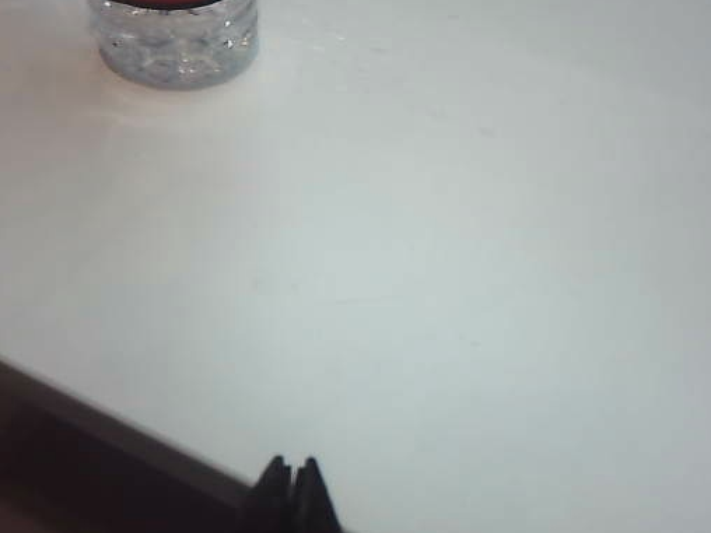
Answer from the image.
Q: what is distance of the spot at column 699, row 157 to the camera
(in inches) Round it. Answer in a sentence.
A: The spot at column 699, row 157 lies at roughly 10 inches from the camera.
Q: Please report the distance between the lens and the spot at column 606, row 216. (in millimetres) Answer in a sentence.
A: Seen from the camera, the spot at column 606, row 216 lies at a depth of 225 millimetres.
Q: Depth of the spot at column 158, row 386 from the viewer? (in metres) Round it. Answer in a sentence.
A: The camera is separated from the spot at column 158, row 386 by 0.17 metres.
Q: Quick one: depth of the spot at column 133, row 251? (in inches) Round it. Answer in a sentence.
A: Measured from the camera, the spot at column 133, row 251 is 8 inches away.
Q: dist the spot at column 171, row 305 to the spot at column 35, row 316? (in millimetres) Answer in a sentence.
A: The spot at column 35, row 316 lies at a distance from the spot at column 171, row 305 of about 37 millimetres.
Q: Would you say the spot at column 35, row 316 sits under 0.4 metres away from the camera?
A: Yes.
